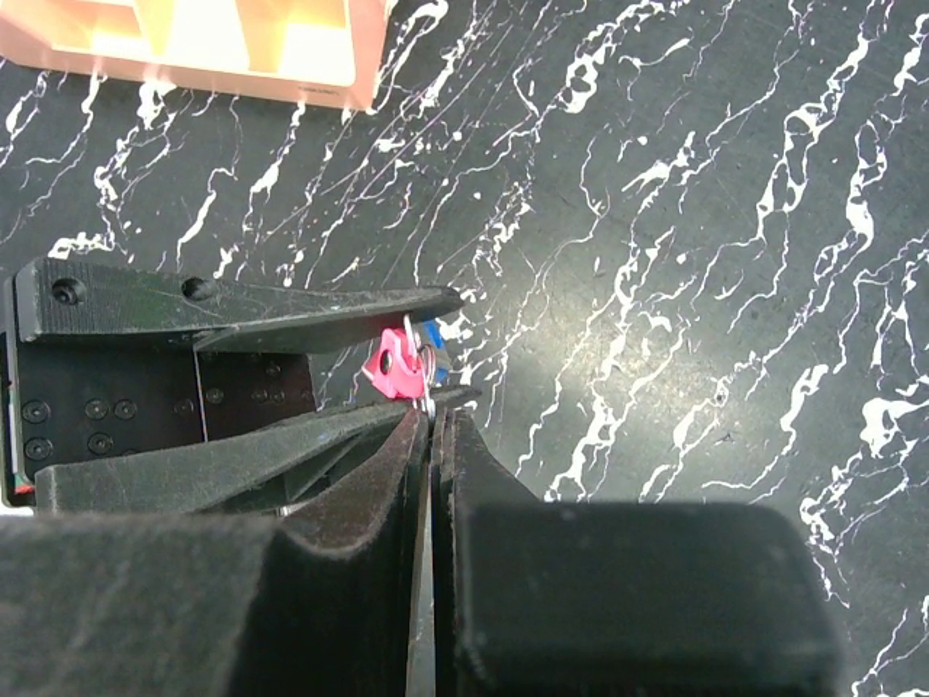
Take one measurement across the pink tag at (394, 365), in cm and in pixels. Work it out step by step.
True span ≈ 2.2 cm
Edges: (394, 330), (394, 397)
Apparent span = 397 - 330 = 67 px
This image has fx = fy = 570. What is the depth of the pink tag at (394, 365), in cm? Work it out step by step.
Depth = focal length * true span / apparent span = 570 * 2.2 / 67 = 18.7 cm
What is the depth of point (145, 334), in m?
0.162
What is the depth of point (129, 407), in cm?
16.8
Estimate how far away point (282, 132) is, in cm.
45.2
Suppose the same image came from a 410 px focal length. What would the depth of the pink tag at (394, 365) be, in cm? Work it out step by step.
Depth = focal length * true span / apparent span = 410 * 2.2 / 67 = 13.5 cm
